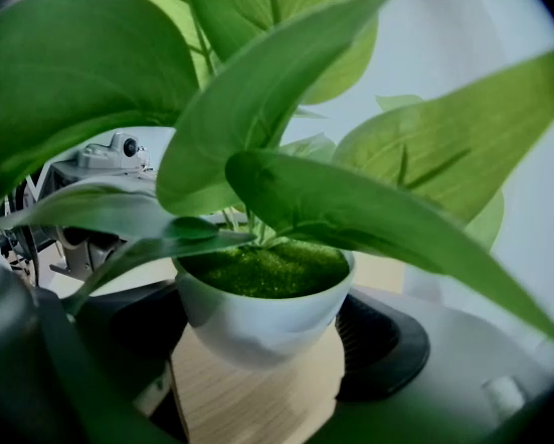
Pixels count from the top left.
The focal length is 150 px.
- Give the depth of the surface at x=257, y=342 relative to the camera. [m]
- 0.068 meters
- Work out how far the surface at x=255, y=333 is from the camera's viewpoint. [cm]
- 6.5 centimeters
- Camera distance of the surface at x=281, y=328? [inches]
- 2.6 inches
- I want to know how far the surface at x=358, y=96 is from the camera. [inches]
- 20.3 inches
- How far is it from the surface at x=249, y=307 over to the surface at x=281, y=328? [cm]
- 2.3 centimeters
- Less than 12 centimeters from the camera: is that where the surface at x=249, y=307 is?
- yep
